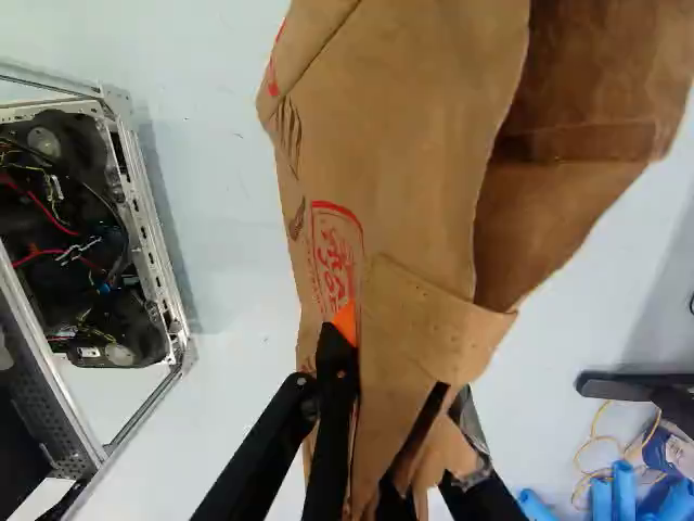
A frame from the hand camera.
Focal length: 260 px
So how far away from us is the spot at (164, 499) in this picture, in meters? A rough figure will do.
0.88 m.
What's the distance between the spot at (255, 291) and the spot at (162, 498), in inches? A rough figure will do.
36 in.
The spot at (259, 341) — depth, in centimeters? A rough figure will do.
66 cm.
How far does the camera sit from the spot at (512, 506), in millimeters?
78 mm.
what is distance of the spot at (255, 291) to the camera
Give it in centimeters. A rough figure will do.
61 cm.
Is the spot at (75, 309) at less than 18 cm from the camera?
No.
